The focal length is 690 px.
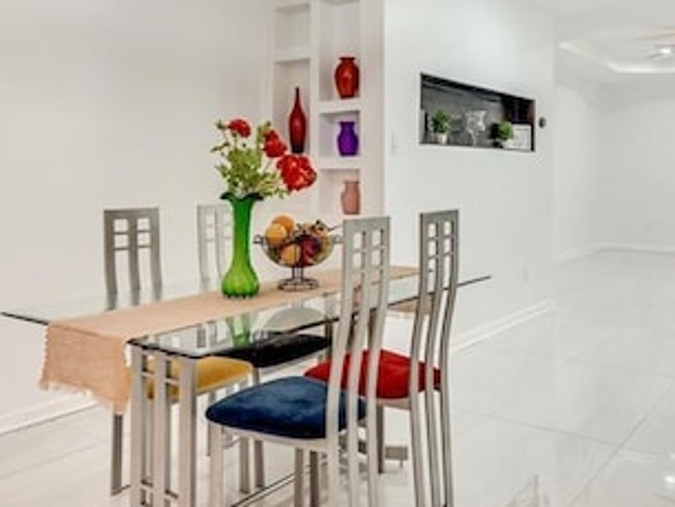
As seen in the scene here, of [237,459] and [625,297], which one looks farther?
[625,297]

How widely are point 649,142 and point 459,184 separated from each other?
6139 millimetres

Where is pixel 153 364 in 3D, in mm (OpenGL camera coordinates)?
(-566, -333, -2216)

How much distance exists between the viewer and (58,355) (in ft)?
6.81

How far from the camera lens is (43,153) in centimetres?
328

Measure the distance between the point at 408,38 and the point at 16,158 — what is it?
7.20 ft

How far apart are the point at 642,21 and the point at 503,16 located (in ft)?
5.46

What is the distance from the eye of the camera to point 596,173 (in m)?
9.77

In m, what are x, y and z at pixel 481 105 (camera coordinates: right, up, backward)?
(1.03, 1.07, -4.85)

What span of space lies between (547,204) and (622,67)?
12.3 ft

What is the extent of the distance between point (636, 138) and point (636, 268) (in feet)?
7.81

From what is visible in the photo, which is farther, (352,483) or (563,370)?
(563,370)

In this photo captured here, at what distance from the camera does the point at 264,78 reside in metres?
4.30

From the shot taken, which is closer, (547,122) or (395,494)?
(395,494)

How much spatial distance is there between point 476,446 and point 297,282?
1.13 m

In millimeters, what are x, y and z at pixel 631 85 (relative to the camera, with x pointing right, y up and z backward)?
(4098, 2349, -9359)

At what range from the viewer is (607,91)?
31.7ft

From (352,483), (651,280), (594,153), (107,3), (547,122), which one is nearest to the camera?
(352,483)

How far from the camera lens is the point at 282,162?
2283 mm

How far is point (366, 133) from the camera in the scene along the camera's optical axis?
386cm

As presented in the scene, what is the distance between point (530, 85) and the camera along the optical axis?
535 centimetres

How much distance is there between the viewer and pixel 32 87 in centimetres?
322

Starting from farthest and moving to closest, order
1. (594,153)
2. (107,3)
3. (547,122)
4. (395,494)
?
(594,153) → (547,122) → (107,3) → (395,494)
